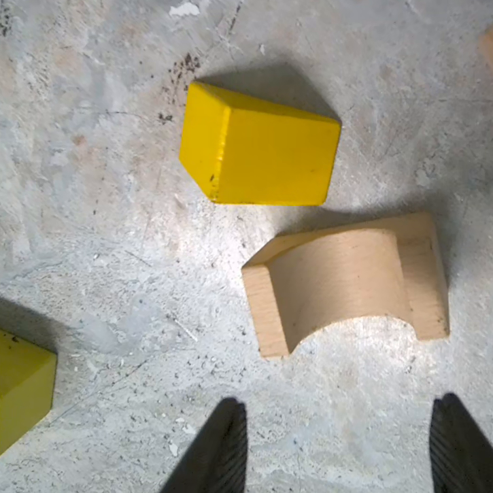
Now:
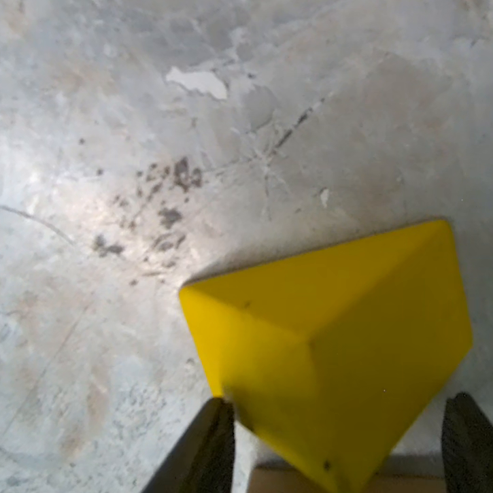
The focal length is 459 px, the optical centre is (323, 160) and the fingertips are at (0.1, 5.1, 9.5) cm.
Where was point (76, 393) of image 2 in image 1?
[170, 213]
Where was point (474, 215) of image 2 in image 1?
[348, 29]
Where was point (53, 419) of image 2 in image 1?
[162, 233]
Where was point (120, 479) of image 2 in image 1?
[204, 265]
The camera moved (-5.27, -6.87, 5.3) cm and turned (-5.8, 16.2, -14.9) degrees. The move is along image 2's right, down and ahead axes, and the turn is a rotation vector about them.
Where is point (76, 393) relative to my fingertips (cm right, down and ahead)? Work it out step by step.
In image 1: (170, 213)
Lens distortion: small
Corrected for the turn = (170, 213) rotated by (5.8, -16.2, 14.9) degrees = (4, 105)
Disparity in y = 105 - 393 = -288 px
Pixels from centre = 105 - 160 = -55 px
Depth = (focal length × move down - pixels from centre × move ahead) / disparity = (459 × (-6.87) - (-55) × 5.3) / (-288) = (-3153.33 - (-291.5)) / (-288) = -2861.83 / (-288) = 9.9 cm
Right of the camera ≈ -5.4 cm
Down from the camera ≈ 4.7 cm
From the fingertips = (right, down, depth) - fingertips = (-5.4, 4.7, 9.9) - (0.1, 5.1, 9.5) = (-5.5, -0.4, 0.4) cm
Between the fingers? no
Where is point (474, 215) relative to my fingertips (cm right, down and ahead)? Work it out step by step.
In image 1: (348, 29)
Lens distortion: small
Corrected for the turn = (348, 29) rotated by (5.8, -16.2, 14.9) degrees = (258, -31)
Disparity in y = -31 - 215 = -246 px
Pixels from centre = -31 - 160 = -191 px
Depth = (focal length × move down - pixels from centre × move ahead) / disparity = (459 × (-6.87) - (-191) × 5.3) / (-246) = (-3153.33 - (-1012.3)) / (-246) = -2141.03 / (-246) = 8.7 cm
Right of the camera = (x - centre x) × depth / focal length = (474 - 323) × 8.7 / 459 = 2.9 cm
Down from the camera = (y - centre y) × depth / focal length = (215 - 160) × 8.7 / 459 = 1.0 cm
From the fingertips = (right, down, depth) - fingertips = (2.9, 1.0, 8.7) - (0.1, 5.1, 9.5) = (2.8, -4.1, -0.8) cm
Between the fingers? no
